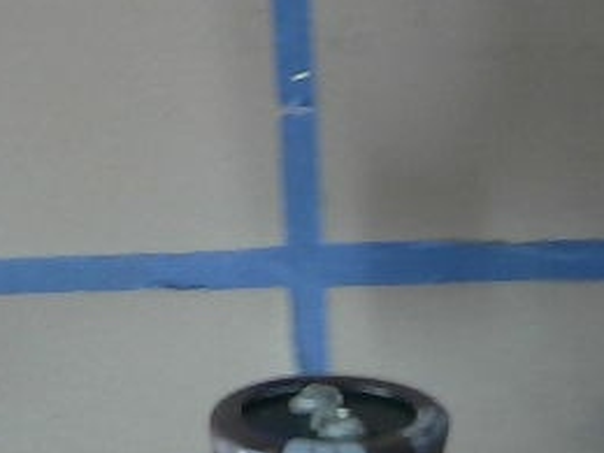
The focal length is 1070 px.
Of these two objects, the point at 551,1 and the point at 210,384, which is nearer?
the point at 551,1

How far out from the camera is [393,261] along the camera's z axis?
0.893 feet

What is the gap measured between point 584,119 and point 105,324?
0.438 ft

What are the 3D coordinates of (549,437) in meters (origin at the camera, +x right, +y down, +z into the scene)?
(0.060, 0.051, 0.272)

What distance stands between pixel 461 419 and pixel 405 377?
1.7 centimetres

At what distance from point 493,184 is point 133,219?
0.306 ft

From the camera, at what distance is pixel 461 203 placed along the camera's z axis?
267 millimetres

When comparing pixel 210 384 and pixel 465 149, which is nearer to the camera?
pixel 465 149

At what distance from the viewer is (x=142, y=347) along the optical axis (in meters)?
0.288

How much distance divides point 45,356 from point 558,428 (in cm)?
13.5

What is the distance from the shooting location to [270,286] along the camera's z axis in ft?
0.914

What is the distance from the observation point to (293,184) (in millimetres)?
274

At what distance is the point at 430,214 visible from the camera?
0.269 m

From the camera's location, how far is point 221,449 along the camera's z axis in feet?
0.439

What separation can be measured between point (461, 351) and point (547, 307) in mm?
24

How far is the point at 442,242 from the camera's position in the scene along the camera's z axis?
0.884 ft

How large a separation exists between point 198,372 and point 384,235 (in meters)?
0.062

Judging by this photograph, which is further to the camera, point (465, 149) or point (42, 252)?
point (42, 252)

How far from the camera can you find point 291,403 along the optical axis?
14.7cm

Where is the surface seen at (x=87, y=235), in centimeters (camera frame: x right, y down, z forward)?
(-5.7, 0.2, 28.5)

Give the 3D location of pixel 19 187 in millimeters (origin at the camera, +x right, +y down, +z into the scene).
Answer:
(-76, -11, 287)
